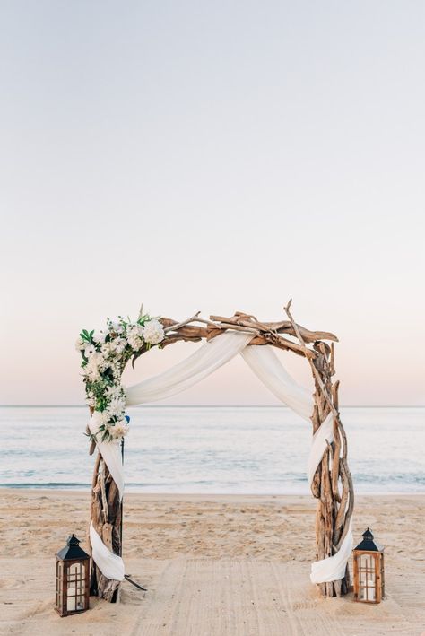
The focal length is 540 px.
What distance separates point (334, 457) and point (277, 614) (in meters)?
1.39

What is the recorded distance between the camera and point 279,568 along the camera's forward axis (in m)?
5.99

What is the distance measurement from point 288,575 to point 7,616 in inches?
109

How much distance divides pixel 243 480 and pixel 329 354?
12150mm

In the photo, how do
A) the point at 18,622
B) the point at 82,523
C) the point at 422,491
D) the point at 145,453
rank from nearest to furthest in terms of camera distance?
the point at 18,622 < the point at 82,523 < the point at 422,491 < the point at 145,453

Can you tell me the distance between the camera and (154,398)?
5.05 m

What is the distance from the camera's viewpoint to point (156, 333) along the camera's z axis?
486 centimetres

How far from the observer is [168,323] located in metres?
5.09

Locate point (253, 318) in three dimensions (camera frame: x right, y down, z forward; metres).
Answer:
(0.38, 0.01, 5.04)

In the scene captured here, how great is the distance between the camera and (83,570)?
479 centimetres

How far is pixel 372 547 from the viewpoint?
470cm

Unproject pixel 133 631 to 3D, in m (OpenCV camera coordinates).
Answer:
(-0.61, 2.42, 4.18)

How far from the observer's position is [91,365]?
4848 mm

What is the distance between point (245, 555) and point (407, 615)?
8.40ft

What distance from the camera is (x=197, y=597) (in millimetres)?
4996

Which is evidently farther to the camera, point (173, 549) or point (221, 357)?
point (173, 549)

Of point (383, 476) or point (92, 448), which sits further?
point (383, 476)

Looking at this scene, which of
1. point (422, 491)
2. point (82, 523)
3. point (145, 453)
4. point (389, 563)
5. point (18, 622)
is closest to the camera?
point (18, 622)

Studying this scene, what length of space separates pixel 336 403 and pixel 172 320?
5.56 ft

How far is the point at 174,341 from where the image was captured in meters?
5.09

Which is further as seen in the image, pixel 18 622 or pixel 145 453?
pixel 145 453

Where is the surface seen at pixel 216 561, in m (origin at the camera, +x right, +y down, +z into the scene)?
(0.05, 2.83, 6.27)

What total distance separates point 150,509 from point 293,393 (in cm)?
586
